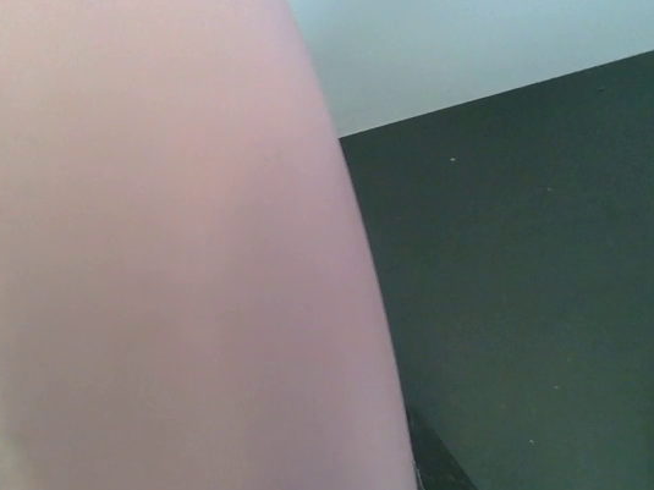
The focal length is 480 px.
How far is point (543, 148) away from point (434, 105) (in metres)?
0.103

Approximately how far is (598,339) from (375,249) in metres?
0.172

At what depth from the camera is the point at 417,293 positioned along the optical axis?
1.187 feet

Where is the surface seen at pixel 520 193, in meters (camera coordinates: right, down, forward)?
(0.152, -0.040, 0.373)

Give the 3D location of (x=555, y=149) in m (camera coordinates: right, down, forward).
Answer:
(0.183, -0.076, 0.381)

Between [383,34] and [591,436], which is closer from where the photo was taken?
[591,436]

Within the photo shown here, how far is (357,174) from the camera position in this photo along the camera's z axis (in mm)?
429

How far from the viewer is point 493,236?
1.194 ft

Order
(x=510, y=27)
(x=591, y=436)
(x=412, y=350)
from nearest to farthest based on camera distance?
(x=591, y=436) < (x=412, y=350) < (x=510, y=27)

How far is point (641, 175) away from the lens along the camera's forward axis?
350mm

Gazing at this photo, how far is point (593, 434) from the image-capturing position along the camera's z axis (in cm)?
28.5

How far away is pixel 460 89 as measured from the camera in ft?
1.376

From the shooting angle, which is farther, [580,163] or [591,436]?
[580,163]

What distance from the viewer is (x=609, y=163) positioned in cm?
36.2

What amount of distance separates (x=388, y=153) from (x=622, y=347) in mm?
239

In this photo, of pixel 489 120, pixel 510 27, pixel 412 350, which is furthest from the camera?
pixel 489 120

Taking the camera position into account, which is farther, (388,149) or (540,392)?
(388,149)

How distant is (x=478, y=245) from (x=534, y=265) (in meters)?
0.043

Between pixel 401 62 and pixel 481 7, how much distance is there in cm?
7.0

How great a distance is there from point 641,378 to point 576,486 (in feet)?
0.261

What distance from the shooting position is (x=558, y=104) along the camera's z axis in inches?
15.73

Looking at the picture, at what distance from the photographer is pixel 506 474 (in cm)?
28.9

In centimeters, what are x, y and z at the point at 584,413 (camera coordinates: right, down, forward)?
(16.3, 10.6, 29.2)
